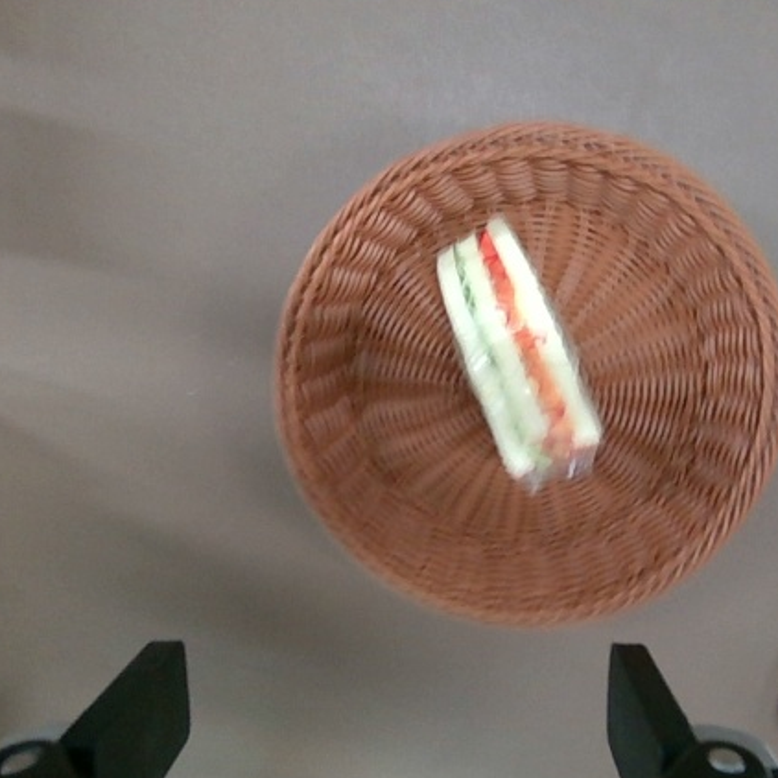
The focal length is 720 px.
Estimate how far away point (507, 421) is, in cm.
35.6
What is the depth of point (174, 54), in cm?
42.2
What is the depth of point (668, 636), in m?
0.51
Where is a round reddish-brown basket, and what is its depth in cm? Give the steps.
Location: (659, 281)
Opposite edges: (533, 124), (533, 624)
Apparent size = 624 - 124 = 500 px
Real size: about 29.0 cm
Distance = focal length * real size / apparent size = 720 * 29.0 / 500 = 41.8 cm
